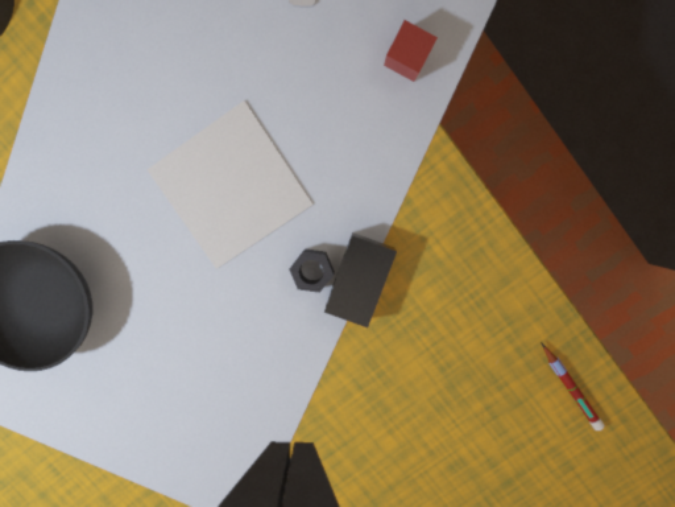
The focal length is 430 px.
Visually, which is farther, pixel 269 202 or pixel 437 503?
pixel 437 503

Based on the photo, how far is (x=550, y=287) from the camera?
0.367 meters

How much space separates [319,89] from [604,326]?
39.04 inches

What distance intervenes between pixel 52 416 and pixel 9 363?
2.80 inches

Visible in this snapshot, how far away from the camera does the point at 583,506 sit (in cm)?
39.6

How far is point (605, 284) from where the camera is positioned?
1.018 meters

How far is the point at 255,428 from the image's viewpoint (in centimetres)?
39.5

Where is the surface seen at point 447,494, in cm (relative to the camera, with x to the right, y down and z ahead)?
(10.1, 22.1, 39.9)

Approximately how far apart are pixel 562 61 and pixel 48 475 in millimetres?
945

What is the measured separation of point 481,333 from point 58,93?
0.407 meters

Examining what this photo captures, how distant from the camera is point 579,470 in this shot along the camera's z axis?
39.1 centimetres

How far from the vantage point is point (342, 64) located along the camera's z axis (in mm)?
345

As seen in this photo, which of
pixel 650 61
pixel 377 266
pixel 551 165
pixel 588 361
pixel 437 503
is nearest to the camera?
pixel 377 266

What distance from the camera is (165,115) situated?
0.356 m

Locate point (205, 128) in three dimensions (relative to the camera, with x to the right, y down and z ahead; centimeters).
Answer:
(-10.8, -10.2, 35.4)

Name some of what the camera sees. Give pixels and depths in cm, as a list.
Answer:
- nut (311,283): 36.0 cm
- block (360,280): 34.6 cm
- cube (409,50): 31.6 cm
- bowl (40,306): 38.0 cm
- pen (574,390): 37.0 cm

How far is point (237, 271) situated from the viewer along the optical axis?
37.4 centimetres

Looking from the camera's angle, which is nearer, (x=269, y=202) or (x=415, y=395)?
(x=269, y=202)
